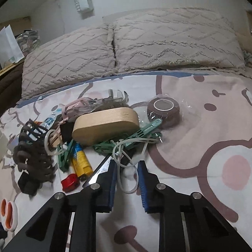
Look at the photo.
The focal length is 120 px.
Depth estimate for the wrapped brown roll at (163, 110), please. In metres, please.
It's roughly 0.150 metres from the lens.

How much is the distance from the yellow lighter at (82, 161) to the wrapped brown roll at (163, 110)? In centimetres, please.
It comes to 12.1 centimetres.

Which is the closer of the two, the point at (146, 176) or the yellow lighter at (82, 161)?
Going with the point at (146, 176).

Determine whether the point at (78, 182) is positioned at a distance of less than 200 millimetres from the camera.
Yes

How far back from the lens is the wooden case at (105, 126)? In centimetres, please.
It's roughly 13.4 centimetres from the lens.

